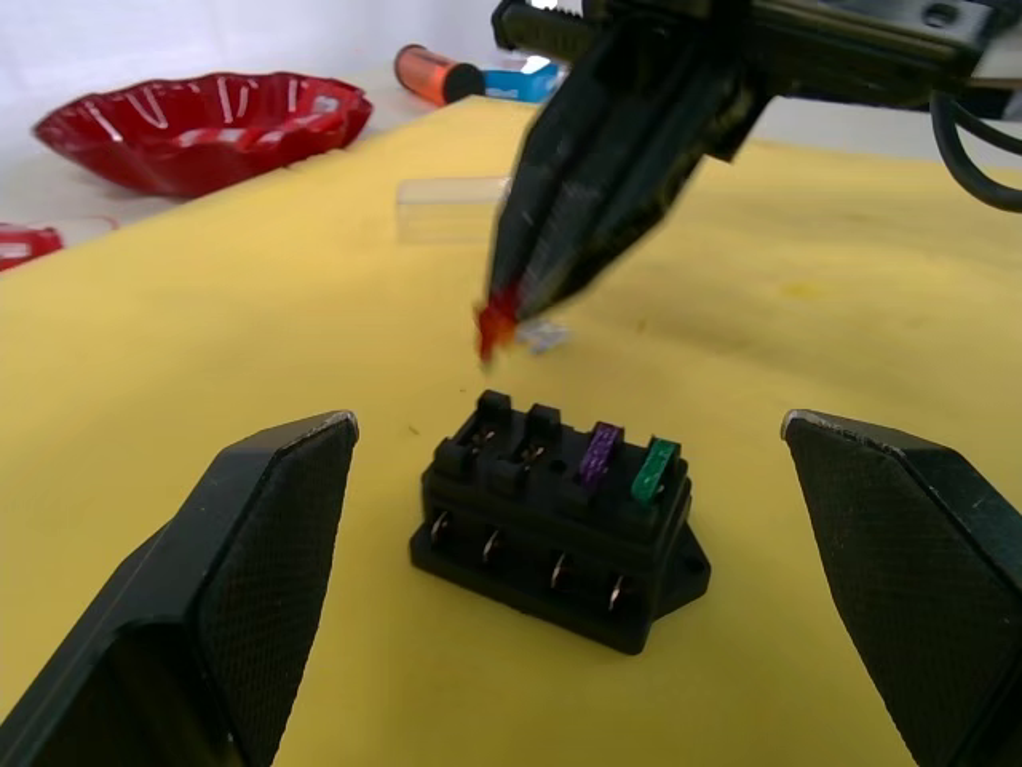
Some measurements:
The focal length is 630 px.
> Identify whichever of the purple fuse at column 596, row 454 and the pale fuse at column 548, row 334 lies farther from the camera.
the pale fuse
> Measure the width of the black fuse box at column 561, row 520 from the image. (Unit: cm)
5.0 cm
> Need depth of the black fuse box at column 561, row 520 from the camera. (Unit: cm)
14.8 cm
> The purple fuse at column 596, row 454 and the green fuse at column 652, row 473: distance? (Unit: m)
0.014 m
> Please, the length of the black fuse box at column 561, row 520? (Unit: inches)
3.0 in
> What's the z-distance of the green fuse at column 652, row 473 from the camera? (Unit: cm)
14.5 cm
